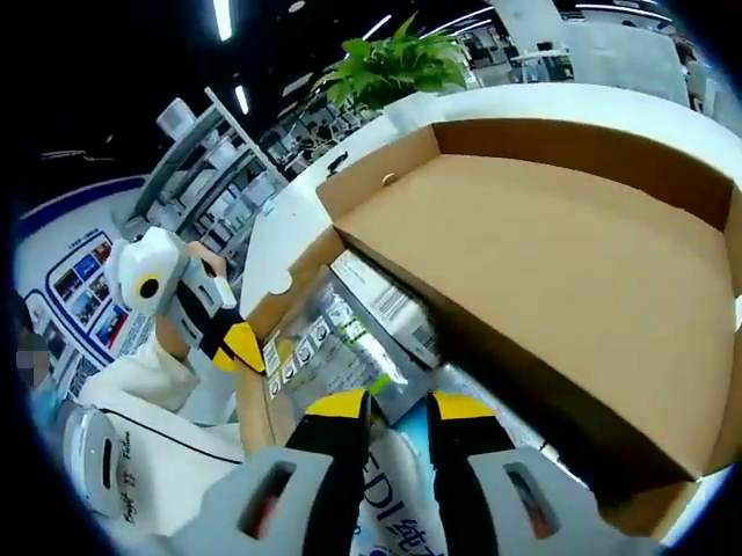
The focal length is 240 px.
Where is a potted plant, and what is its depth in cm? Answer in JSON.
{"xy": [390, 75], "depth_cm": 38.6}
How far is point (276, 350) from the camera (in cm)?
19.9
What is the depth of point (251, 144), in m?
1.590
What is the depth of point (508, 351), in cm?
8.3
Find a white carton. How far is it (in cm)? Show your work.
Position in the image: (398, 312)
Opposite edges: (377, 322), (406, 293)
Size in the image = √((406 - 377)² + (322 - 293)²) = 41 px
Real size ≈ 2.5 cm
Distance = focal length × real size / size in the image = 240 × 2.5 / 41 = 14.6 cm
